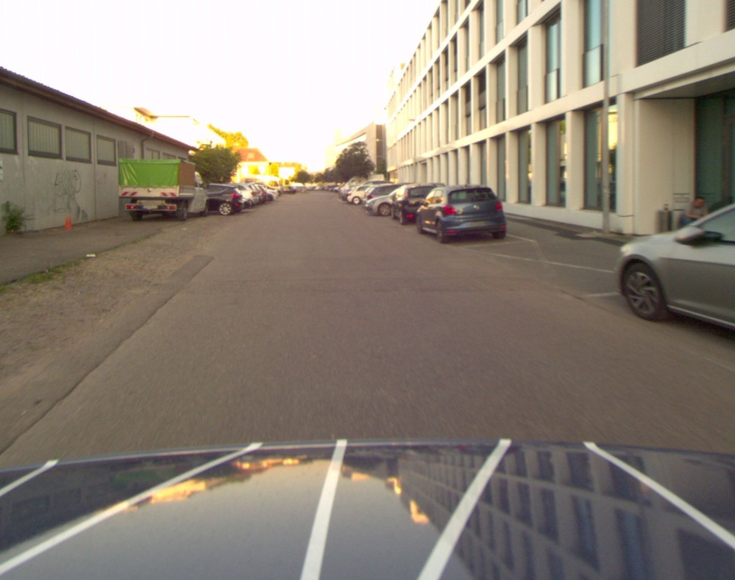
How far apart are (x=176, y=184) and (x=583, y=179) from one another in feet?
41.9

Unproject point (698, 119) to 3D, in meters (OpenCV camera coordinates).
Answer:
(7.51, -3.89, 10.85)

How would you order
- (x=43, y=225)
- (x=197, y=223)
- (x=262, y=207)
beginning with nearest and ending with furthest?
(x=43, y=225) → (x=197, y=223) → (x=262, y=207)

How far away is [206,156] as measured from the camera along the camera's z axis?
30.9 m

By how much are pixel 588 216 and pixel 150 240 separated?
1167 centimetres

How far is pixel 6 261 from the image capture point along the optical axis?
846 centimetres

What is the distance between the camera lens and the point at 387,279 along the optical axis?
8.18 m

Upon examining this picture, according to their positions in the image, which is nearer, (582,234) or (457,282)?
(457,282)

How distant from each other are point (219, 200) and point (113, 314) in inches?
638

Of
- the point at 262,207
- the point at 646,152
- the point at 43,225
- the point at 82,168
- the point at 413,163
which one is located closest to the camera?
the point at 646,152

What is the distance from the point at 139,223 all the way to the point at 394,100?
53.8 m

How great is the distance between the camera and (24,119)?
11.3 m

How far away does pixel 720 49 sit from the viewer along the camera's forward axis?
8.06 meters

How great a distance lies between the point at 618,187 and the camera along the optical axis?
37.8ft

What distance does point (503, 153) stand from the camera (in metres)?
21.5

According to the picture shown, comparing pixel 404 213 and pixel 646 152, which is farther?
pixel 404 213

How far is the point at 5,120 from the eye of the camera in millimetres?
10658

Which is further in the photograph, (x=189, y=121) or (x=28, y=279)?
(x=189, y=121)

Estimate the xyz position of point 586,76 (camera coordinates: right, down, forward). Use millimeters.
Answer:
(6284, -6165, 13330)

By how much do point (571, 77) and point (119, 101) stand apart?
176 feet

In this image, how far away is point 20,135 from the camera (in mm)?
11135

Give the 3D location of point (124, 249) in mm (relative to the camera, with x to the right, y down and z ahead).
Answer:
(-5427, -927, 10493)

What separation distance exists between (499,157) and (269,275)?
16.0 meters
